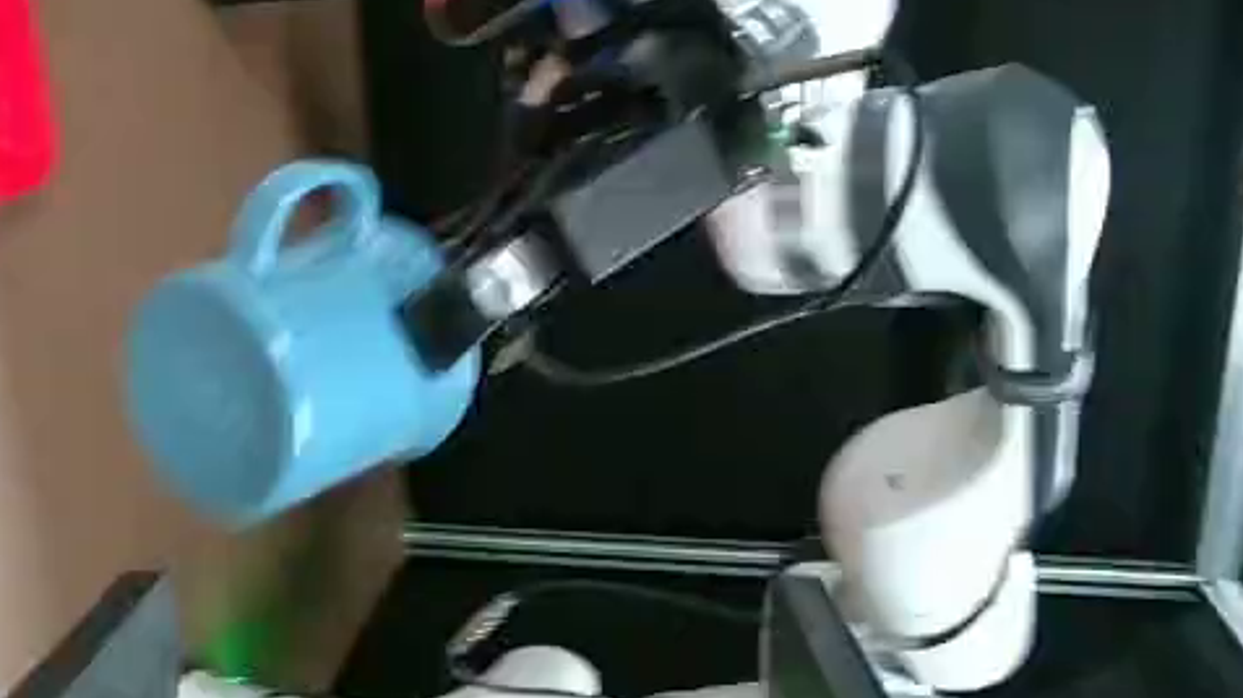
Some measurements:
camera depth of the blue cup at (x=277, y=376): 31.1 centimetres
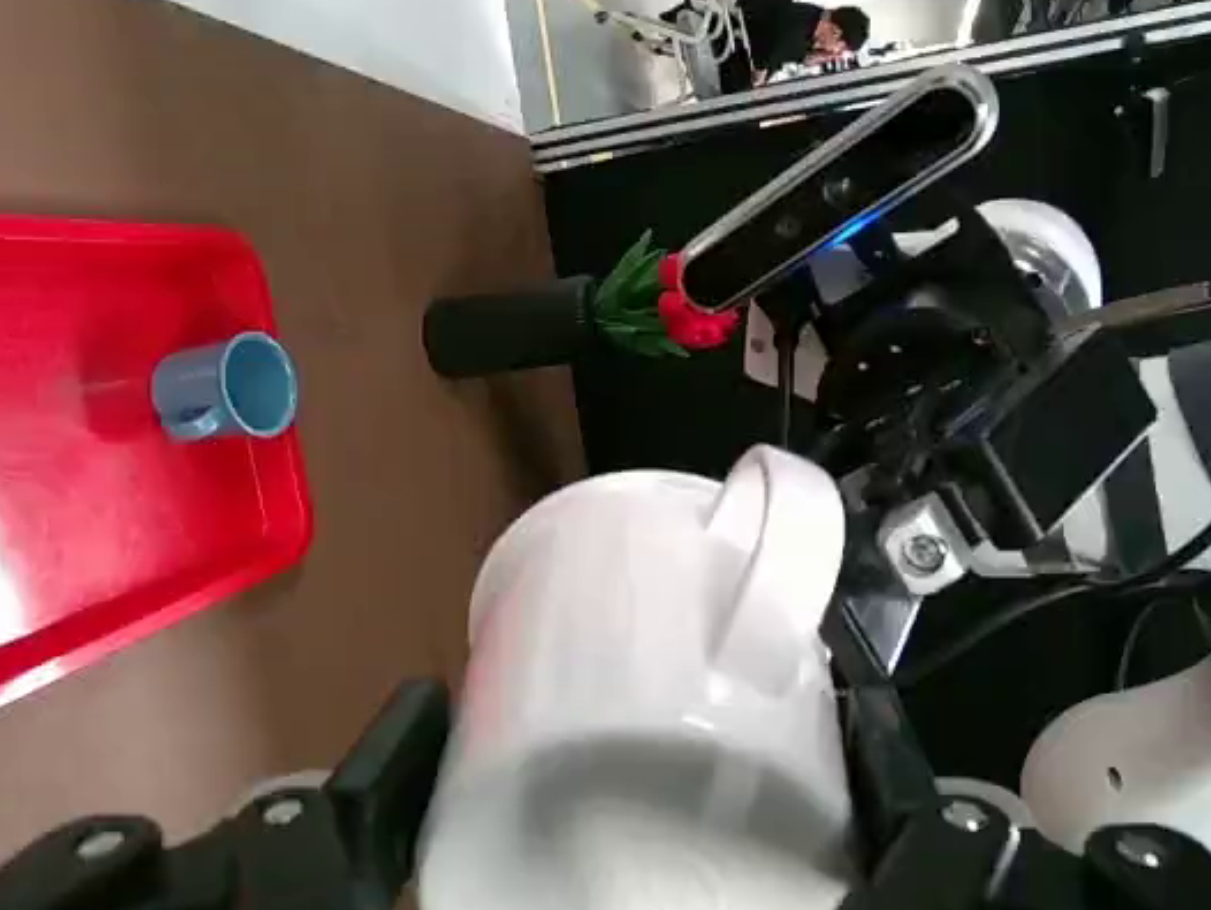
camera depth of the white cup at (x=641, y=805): 12.2 centimetres
